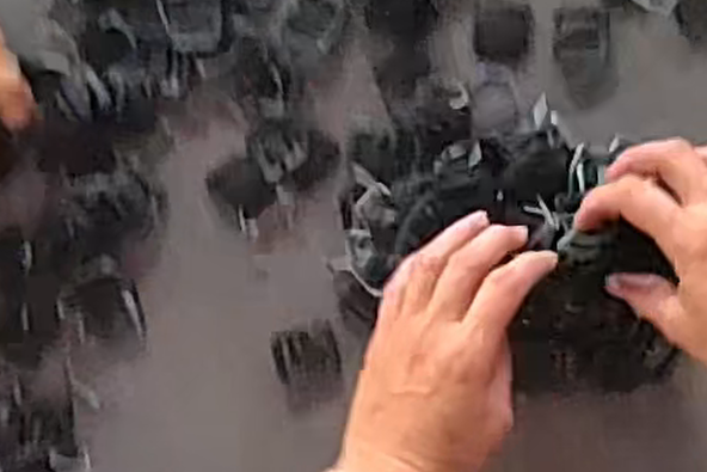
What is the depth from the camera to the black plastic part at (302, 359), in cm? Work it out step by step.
Edges: (299, 325), (320, 404)
Actual span across the view ≈ 4.5 cm
Span in pixels = √((320 - 299)² + (404 - 325)²) = 82 px
Focal length ≈ 950 px
Depth = focal length · actual span / span in pixels = 950 · 4.5 / 82 = 52.1 cm
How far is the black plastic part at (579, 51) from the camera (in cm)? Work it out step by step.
Edges: (577, 5), (587, 108)
Actual span across the view ≈ 5.7 cm
Span in pixels = √((587 - 577)² + (108 - 5)²) = 103 px
Depth = focal length · actual span / span in pixels = 950 · 5.7 / 103 = 52.6 cm
